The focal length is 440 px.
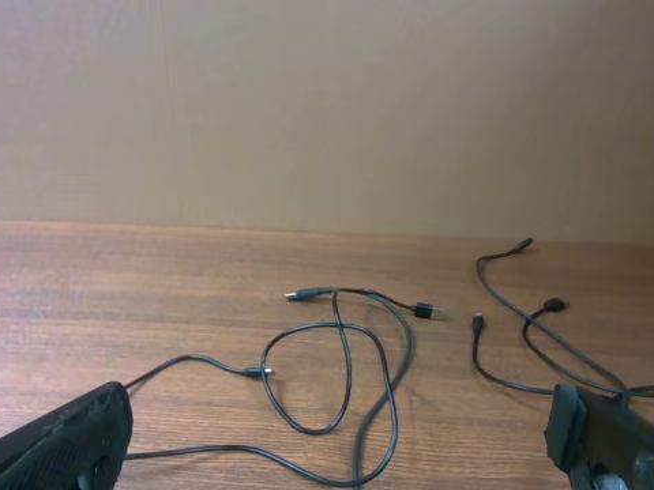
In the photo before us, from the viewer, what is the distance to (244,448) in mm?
304

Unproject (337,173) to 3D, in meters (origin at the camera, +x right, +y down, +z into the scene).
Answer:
(0.015, -0.097, 0.603)

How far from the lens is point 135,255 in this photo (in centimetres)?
56.3

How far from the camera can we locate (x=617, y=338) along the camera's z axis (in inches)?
16.64

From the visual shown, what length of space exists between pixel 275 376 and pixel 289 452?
77 mm

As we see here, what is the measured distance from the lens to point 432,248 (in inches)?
23.64

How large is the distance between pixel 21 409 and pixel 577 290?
0.55 m

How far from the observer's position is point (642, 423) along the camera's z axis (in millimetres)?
72

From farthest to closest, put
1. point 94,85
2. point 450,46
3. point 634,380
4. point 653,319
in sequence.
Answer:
point 94,85, point 450,46, point 653,319, point 634,380

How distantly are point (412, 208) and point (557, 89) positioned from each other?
23.8 cm

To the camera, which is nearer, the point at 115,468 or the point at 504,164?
the point at 115,468

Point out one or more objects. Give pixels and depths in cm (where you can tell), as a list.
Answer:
- beige wall [323, 110]: 56.7 cm
- cables [344, 369]

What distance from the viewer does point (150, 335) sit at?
1.371 feet

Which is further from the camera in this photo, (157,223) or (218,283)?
(157,223)

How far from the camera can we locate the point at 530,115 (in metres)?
0.55

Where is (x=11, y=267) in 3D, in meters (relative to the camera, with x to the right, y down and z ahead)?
(-0.367, 0.026, 0.529)

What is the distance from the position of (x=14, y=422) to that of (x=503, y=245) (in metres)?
0.57

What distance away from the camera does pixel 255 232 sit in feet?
2.08
